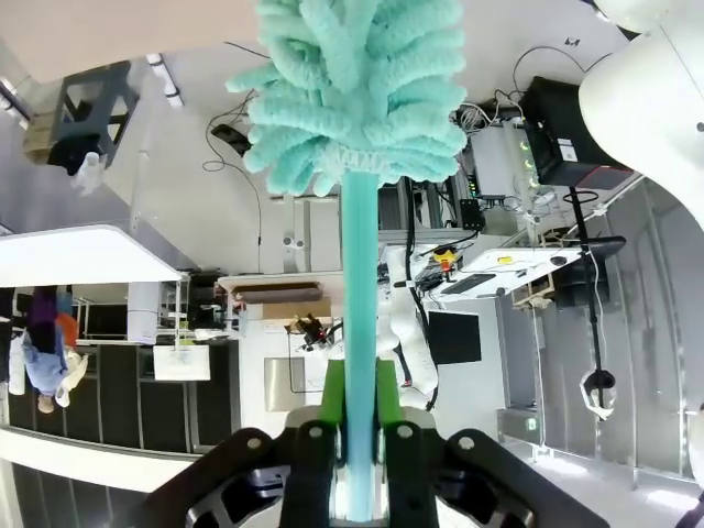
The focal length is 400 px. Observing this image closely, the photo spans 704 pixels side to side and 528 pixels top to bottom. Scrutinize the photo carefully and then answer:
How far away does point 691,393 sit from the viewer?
227.5 centimetres

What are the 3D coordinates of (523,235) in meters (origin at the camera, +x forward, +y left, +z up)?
(1.930, -0.857, 0.171)

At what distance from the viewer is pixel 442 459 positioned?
100 mm

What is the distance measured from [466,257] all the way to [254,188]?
5.144ft

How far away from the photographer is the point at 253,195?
9.386ft

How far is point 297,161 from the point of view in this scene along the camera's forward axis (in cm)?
10.9

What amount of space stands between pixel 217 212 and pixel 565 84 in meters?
2.66

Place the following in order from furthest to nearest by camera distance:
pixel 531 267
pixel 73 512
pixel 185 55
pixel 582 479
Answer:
pixel 73 512 > pixel 582 479 > pixel 531 267 > pixel 185 55

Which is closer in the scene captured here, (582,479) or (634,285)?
(634,285)

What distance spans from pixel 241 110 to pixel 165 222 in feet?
5.65

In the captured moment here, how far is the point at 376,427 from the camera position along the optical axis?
119 mm

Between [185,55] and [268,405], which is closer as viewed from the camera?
[185,55]

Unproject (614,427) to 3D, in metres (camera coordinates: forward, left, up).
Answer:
(3.312, -2.685, -1.648)

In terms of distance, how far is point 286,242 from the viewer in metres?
1.69

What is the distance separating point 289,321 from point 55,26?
1794mm

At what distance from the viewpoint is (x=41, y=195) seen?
7.840 ft

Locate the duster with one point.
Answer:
(352, 78)

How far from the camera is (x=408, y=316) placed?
1727 millimetres
